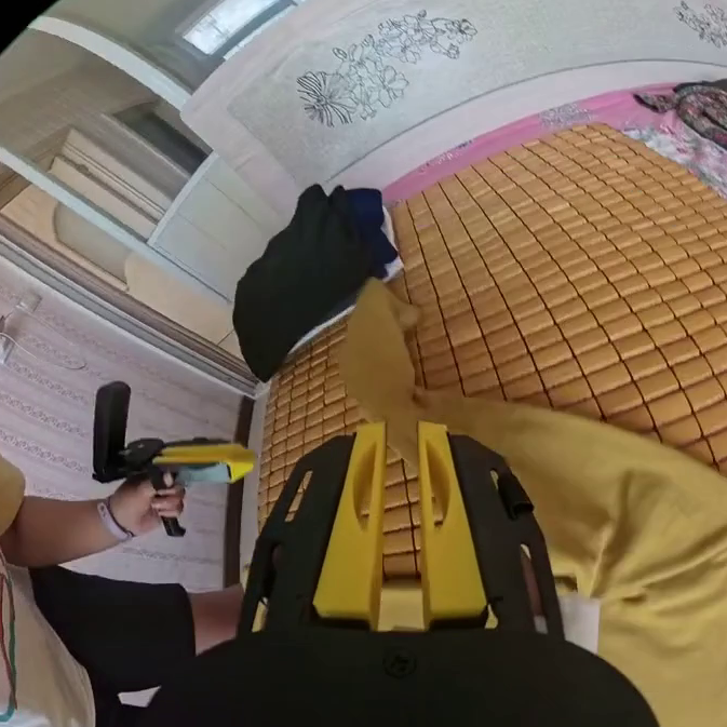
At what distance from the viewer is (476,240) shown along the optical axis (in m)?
0.43

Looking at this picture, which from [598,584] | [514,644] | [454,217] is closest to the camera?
[514,644]

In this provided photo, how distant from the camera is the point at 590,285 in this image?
287 mm

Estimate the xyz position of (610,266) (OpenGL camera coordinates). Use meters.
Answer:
(0.287, 0.133, -0.282)

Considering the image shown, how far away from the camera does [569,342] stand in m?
0.27

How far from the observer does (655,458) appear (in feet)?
0.56

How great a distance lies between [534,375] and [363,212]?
1.174ft

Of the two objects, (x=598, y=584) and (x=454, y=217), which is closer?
(x=598, y=584)

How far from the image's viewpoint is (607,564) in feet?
0.51

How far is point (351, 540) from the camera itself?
2.62 inches

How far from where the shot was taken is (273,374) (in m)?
0.56

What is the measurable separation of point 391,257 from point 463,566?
46.5 cm

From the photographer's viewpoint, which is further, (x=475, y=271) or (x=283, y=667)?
(x=475, y=271)

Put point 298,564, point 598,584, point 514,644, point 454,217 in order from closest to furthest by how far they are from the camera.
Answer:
point 514,644 < point 298,564 < point 598,584 < point 454,217

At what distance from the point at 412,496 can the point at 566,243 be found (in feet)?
1.24

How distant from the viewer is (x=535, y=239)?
1.212ft

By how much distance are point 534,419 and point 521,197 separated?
38.9 centimetres

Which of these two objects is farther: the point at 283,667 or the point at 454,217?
the point at 454,217

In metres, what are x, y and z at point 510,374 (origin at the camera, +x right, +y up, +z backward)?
(0.155, -0.007, -0.298)

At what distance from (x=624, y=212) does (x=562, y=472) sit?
38.0cm

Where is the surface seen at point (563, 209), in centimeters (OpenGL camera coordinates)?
(28.4, 24.7, -36.7)

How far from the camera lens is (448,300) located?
40.4 centimetres

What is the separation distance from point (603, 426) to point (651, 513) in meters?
0.09
